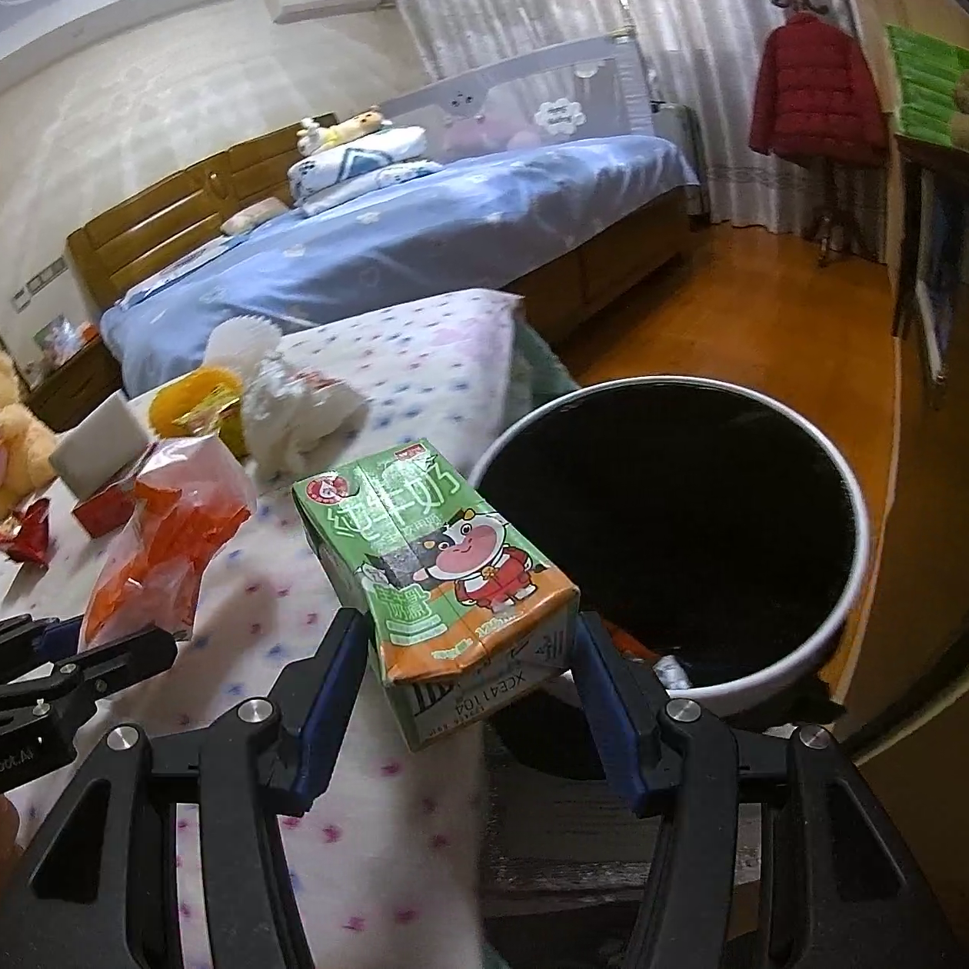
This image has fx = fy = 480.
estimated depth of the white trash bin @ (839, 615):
0.134 meters
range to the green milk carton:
0.107 meters
